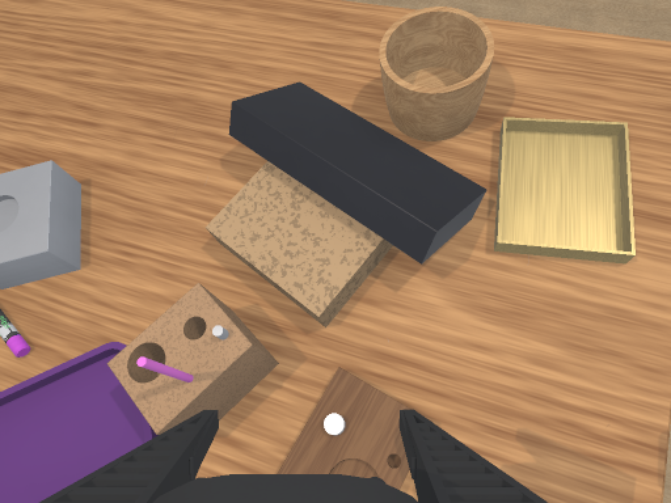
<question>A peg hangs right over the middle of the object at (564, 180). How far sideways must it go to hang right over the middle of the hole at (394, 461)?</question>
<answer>8.8 inches</answer>
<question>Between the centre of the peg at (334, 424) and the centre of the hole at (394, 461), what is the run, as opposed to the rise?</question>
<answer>1.6 inches</answer>
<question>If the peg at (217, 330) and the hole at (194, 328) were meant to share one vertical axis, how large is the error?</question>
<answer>0.7 inches</answer>
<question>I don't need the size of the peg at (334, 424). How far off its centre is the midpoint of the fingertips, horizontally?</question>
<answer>0.6 inches</answer>
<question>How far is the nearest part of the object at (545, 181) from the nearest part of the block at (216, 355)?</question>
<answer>6.8 inches</answer>
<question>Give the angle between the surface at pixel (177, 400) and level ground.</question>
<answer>0 degrees</answer>
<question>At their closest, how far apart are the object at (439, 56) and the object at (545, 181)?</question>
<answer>0.8 inches</answer>
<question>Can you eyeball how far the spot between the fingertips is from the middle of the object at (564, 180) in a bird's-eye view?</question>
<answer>9.0 inches</answer>
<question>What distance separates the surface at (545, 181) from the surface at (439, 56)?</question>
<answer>5.3 inches</answer>
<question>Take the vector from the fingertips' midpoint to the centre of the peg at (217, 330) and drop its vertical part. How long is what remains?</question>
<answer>3.6 inches</answer>
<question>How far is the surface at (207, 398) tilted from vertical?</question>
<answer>0 degrees</answer>
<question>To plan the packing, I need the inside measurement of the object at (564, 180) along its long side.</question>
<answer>4.0 inches</answer>
